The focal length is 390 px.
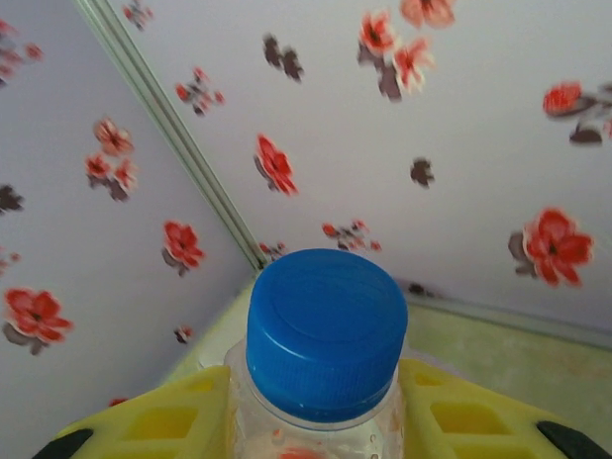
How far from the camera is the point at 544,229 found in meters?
0.44

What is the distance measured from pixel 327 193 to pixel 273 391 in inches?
22.12

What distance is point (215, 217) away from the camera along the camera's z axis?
2.746ft

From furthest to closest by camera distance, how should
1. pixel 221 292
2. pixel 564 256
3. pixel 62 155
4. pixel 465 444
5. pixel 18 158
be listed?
pixel 221 292 → pixel 62 155 → pixel 18 158 → pixel 564 256 → pixel 465 444

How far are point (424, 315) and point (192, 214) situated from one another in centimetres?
49.4

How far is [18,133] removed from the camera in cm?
58.1

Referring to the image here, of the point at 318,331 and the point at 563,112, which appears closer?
the point at 318,331

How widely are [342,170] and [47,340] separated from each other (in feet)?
1.83

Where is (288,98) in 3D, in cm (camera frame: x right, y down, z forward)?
(-2.4, -18.3, 53.8)

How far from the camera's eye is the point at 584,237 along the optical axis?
1.356 feet

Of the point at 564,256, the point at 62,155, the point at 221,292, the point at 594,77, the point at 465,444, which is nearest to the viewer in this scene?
the point at 465,444

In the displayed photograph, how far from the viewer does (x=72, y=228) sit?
64.5cm

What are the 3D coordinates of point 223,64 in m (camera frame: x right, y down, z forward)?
(-0.123, -0.245, 0.572)

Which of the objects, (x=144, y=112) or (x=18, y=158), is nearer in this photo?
(x=18, y=158)

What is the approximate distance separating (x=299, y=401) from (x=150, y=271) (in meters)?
0.75

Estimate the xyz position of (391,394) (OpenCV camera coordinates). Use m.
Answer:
(0.016, 0.032, 0.073)

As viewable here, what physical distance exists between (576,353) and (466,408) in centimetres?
49.7

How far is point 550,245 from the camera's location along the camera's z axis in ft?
1.46

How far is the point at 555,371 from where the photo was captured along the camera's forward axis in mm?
445

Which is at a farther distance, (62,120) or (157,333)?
(157,333)

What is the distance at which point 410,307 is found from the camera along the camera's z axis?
609mm

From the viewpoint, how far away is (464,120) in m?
0.41

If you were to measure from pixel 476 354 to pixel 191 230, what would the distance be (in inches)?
22.61
